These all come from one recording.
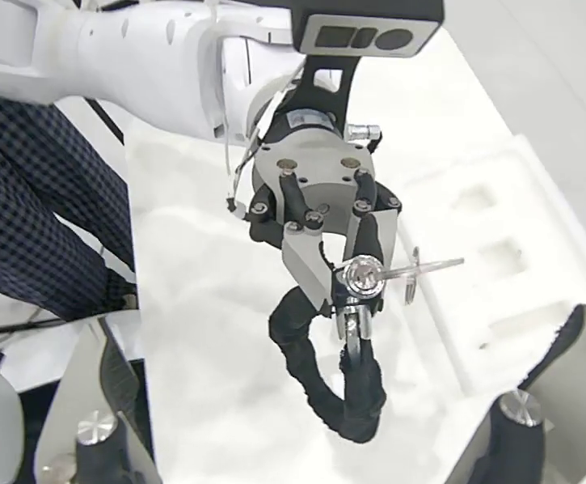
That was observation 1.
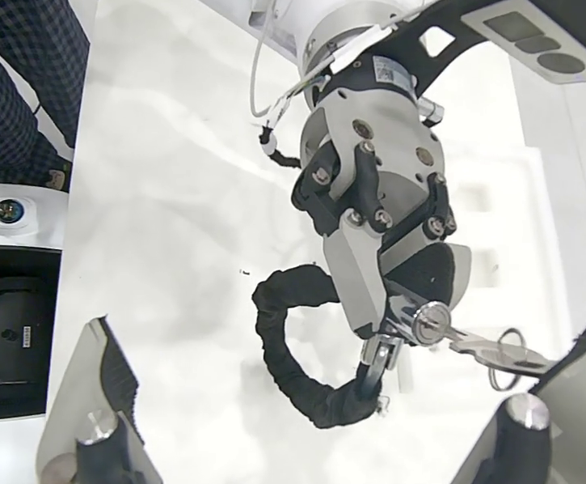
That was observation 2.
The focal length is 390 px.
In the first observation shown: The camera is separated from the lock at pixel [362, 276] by 17.3 cm.
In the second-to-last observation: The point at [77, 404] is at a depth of 8.6 cm.
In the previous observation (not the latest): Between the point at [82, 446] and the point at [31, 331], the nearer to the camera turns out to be the point at [82, 446].
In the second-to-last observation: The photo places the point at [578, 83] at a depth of 125.9 cm.
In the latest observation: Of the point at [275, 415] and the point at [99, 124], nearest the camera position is the point at [275, 415].
